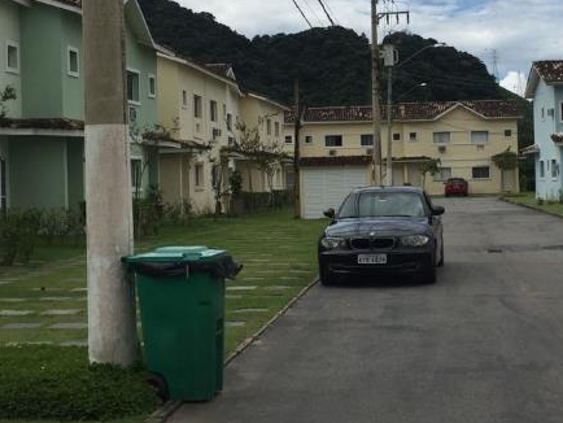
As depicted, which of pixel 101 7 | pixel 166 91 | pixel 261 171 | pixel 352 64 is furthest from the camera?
pixel 352 64

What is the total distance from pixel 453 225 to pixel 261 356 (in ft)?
73.7

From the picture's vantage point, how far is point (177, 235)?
1034 inches

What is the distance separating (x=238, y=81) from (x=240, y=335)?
43.1 m

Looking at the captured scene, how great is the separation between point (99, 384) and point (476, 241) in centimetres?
1694

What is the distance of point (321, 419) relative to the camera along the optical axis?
20.8ft

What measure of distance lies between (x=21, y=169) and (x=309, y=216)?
14.0 metres

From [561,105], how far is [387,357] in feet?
126

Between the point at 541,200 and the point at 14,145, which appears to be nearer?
the point at 14,145

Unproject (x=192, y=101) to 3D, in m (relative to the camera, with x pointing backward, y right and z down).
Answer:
(-40.12, -3.76, -4.68)

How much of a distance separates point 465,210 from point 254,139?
11.1 meters

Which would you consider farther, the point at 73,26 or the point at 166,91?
the point at 166,91

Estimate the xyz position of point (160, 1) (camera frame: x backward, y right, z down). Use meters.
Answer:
(-51.26, -6.60, -11.44)

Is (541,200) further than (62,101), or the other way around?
(541,200)

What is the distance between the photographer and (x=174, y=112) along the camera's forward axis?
36963 millimetres

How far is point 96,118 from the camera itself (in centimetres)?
687

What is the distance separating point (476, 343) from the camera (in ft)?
29.2

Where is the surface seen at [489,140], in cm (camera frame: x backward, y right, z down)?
(-6988, 1577, -534)

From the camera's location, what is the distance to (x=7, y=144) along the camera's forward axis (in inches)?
994

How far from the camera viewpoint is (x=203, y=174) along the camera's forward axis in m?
41.3

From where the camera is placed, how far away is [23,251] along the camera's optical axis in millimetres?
18699

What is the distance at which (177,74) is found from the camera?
37.6 meters

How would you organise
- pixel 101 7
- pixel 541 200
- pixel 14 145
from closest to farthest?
pixel 101 7 → pixel 14 145 → pixel 541 200
